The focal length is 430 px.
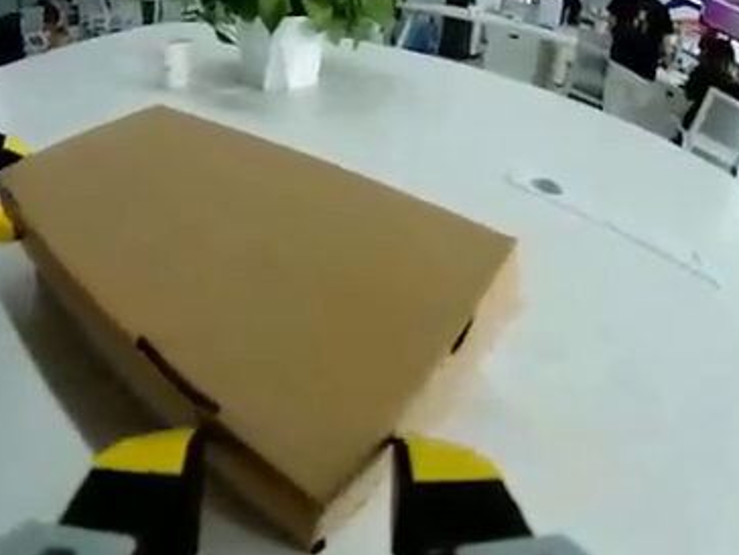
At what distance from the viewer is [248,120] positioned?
20.65 inches

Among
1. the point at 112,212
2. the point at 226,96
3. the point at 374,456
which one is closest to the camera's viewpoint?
the point at 374,456

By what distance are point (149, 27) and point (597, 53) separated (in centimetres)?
276.9

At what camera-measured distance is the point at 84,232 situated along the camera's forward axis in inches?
6.03

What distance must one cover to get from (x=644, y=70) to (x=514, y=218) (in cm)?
261.1

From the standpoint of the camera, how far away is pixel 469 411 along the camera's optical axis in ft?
0.761

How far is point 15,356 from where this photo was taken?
0.199 meters

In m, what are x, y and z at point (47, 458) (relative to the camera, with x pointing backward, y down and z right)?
(-0.161, 0.101, -0.159)

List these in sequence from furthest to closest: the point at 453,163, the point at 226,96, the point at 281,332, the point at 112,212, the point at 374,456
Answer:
the point at 226,96 → the point at 453,163 → the point at 112,212 → the point at 281,332 → the point at 374,456

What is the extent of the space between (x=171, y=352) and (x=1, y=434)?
0.161 meters

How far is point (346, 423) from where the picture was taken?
0.109 metres

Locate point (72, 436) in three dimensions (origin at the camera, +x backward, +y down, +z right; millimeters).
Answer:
(-175, 90, -151)

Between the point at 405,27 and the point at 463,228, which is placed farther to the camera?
the point at 405,27

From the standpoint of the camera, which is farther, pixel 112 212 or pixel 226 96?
pixel 226 96

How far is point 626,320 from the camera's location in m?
0.306

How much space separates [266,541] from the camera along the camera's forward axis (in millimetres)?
161

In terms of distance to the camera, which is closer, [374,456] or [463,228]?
[374,456]

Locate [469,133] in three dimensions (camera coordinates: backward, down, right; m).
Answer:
(-0.574, -0.200, 0.148)

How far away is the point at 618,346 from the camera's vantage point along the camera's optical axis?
28.3cm

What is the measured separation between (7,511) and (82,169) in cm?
19.2

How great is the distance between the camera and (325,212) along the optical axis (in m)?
0.178

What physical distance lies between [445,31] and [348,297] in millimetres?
4812

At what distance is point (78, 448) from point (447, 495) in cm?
19.0
